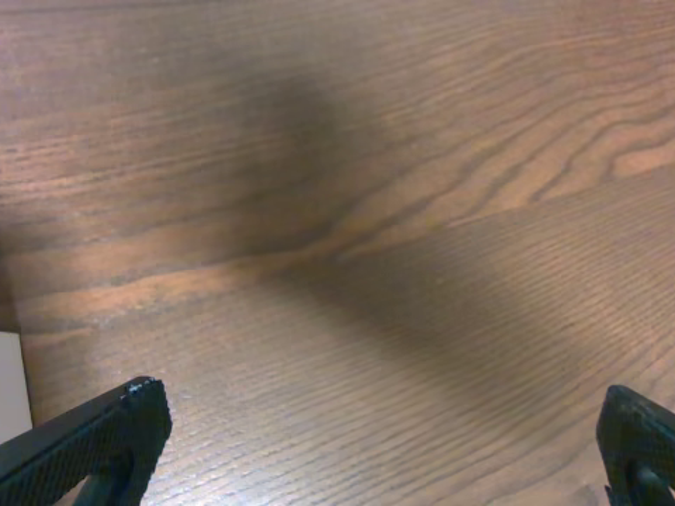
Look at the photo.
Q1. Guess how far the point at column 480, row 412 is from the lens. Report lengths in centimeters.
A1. 27.0 centimeters.

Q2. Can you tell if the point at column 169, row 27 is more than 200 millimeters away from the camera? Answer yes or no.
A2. Yes.

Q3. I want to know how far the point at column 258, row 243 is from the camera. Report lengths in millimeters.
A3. 275 millimeters.

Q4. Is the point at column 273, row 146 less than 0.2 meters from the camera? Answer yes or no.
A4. No.

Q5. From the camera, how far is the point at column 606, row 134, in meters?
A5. 0.337 meters.

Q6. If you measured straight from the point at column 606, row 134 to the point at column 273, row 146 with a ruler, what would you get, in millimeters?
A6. 255 millimeters.

